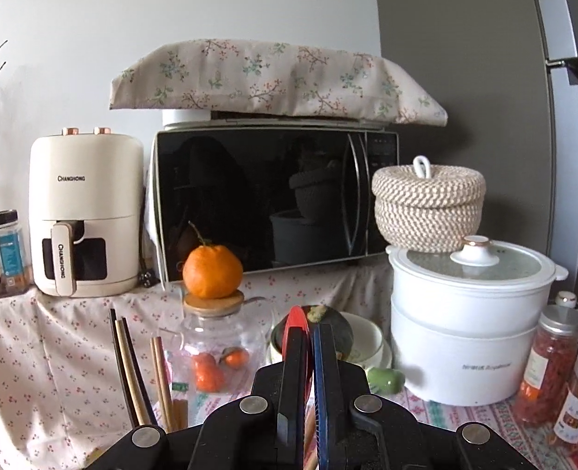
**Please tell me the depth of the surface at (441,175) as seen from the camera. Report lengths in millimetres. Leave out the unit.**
484

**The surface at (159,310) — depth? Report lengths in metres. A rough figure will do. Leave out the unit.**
0.58

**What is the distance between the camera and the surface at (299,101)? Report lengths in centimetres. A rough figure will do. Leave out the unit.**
54

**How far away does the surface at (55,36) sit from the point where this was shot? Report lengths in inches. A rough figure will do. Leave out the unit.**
24

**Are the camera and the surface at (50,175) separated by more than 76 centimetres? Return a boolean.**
false

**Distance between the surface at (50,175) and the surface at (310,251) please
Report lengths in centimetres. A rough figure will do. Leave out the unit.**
50

